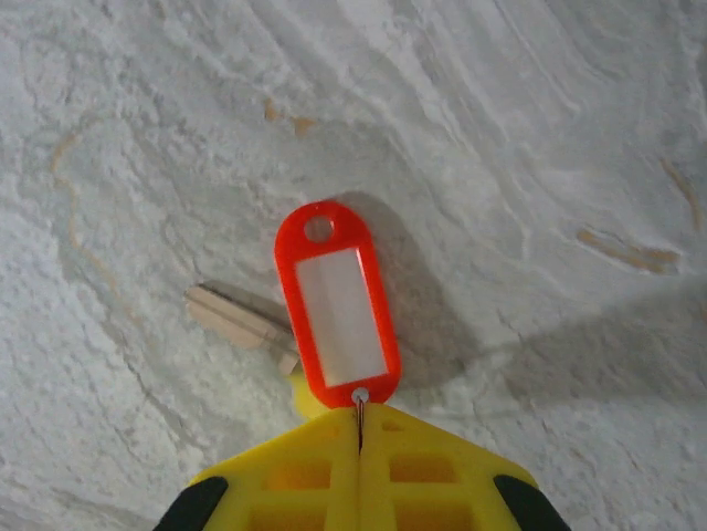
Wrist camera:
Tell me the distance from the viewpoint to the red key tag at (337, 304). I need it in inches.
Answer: I'd say 3.8 inches.
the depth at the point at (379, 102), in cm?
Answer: Approximately 9.2 centimetres.
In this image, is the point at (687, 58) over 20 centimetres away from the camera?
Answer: No.
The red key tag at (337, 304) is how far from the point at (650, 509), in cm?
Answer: 9.5 centimetres
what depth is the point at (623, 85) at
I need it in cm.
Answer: 8.9 centimetres.
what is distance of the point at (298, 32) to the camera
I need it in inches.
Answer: The depth is 3.5 inches.
